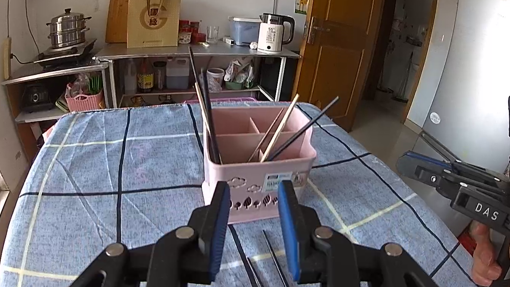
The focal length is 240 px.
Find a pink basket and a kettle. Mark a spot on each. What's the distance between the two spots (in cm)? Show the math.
Pink basket: pixel (233, 143), depth ≈ 31.3 cm
Kettle: pixel (271, 41), depth ≈ 130.5 cm
Gap in the image plane ≈ 53.9 cm
Depth gap = 130.5 − 31.3 = 99.2 cm
Distance = √(gap in the image plane² + depth gap²) = √(53.9² + 99.2²) = 112.9 cm
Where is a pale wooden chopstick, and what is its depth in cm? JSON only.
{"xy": [273, 141], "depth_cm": 29.5}
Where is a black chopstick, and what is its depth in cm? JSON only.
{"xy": [286, 286], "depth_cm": 23.9}
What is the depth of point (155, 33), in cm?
120.4
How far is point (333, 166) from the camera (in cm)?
47.2
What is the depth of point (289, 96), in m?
1.61
